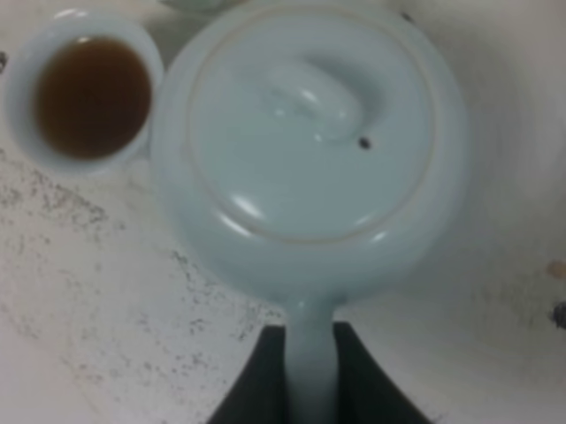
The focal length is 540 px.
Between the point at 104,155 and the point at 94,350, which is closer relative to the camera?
the point at 104,155

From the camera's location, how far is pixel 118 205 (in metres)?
0.215

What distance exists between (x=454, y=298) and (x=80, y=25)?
15.8 centimetres

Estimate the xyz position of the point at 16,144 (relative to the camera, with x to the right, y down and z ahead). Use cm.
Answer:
(-8.7, -2.2, 17.7)

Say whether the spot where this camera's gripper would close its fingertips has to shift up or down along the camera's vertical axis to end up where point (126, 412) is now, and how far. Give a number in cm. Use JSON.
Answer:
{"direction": "down", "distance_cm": 4.5}

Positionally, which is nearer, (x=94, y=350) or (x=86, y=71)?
(x=86, y=71)

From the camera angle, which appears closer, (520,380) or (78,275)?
(520,380)

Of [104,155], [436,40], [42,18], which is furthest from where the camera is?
[42,18]

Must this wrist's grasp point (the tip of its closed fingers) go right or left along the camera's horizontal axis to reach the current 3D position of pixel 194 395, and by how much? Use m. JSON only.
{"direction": "left", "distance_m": 0.036}

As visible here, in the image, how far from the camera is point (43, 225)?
0.720ft

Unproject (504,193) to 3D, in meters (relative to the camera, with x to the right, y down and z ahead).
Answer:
(0.077, -0.007, 0.190)

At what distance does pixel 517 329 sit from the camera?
0.184 m

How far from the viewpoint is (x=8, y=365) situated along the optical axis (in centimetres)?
21.6

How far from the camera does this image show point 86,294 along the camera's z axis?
8.39 inches

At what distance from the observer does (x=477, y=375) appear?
18.5 cm

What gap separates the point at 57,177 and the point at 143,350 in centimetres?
7.8

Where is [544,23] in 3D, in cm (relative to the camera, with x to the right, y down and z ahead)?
(9.2, -6.8, 19.3)

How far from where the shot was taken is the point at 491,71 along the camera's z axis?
19.5 centimetres

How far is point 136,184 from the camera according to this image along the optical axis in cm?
21.4

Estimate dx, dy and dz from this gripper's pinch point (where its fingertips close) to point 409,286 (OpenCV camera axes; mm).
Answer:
(42, -4, 72)

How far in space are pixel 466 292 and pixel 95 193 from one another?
14.6cm

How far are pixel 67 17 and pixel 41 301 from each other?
0.109 meters

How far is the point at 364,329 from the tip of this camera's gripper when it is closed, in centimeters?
7.8

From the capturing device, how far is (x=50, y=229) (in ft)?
0.718

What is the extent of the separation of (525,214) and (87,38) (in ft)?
0.530

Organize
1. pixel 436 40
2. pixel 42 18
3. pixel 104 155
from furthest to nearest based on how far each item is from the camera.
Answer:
1. pixel 42 18
2. pixel 436 40
3. pixel 104 155
